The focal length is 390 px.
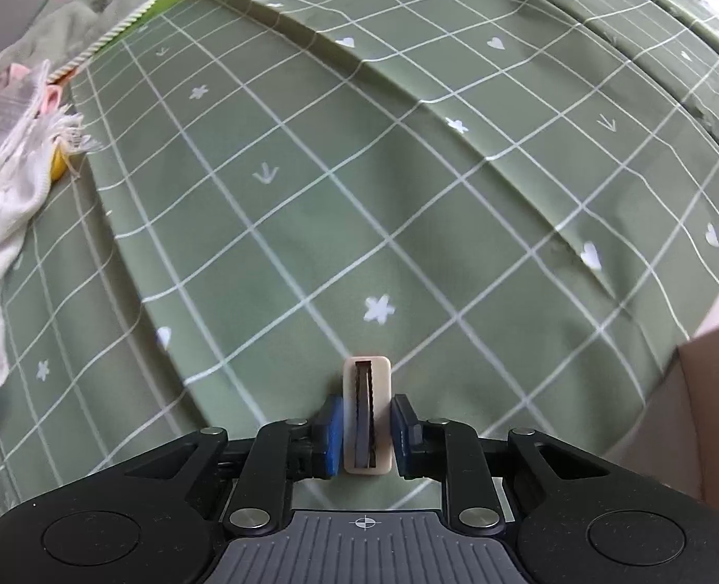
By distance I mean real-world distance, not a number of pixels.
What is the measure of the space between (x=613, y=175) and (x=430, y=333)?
140 mm

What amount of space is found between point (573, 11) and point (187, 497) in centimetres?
39.1

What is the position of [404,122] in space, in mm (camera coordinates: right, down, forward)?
(25, -94, 202)

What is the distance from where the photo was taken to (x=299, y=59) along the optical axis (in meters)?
0.230

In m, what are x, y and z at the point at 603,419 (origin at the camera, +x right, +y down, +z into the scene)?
(0.112, 0.057, 0.146)

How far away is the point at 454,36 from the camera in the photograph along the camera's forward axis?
225mm

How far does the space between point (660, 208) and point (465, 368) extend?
0.493 ft

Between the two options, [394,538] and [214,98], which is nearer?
[394,538]

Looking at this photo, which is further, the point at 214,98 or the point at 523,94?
the point at 214,98

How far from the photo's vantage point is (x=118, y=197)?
0.208 meters

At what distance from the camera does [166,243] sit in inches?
7.62

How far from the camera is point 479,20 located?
0.232m

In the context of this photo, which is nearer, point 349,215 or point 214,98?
point 349,215

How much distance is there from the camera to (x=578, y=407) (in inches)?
5.90

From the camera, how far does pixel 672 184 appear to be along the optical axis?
0.174 m

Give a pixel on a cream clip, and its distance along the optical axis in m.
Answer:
(366, 420), 0.139 m

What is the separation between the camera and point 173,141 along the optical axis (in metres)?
0.220

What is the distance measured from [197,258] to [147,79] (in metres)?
0.193
